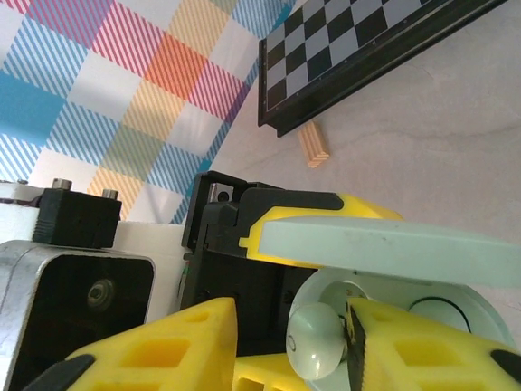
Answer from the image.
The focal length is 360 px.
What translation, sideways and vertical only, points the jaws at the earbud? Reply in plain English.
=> Needs 0.006 meters right and 0.003 meters down to point at the earbud.
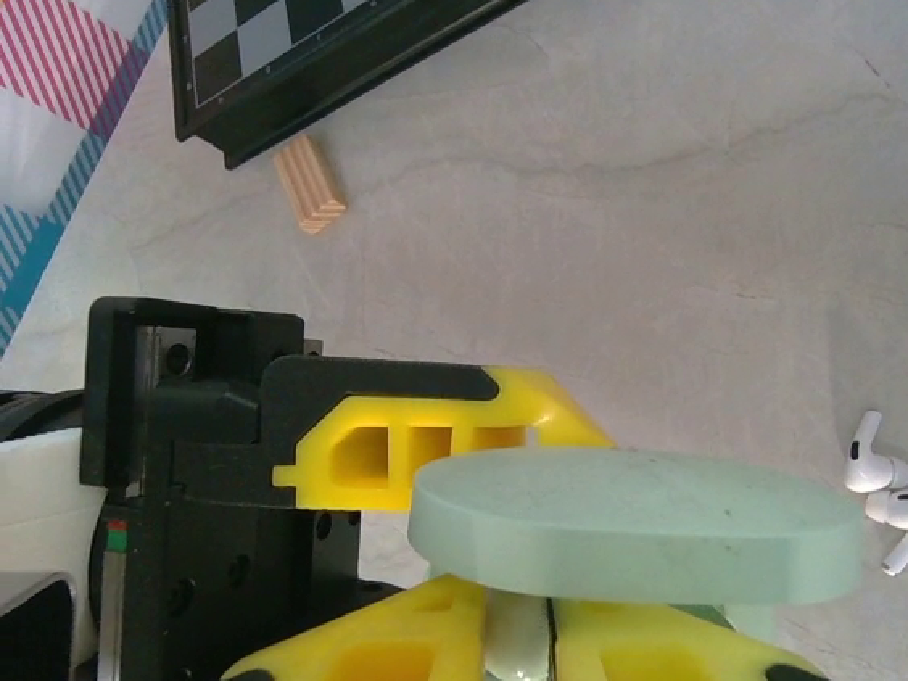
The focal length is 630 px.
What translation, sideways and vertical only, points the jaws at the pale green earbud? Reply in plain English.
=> Needs 0.000 meters right and 0.001 meters down to point at the pale green earbud.
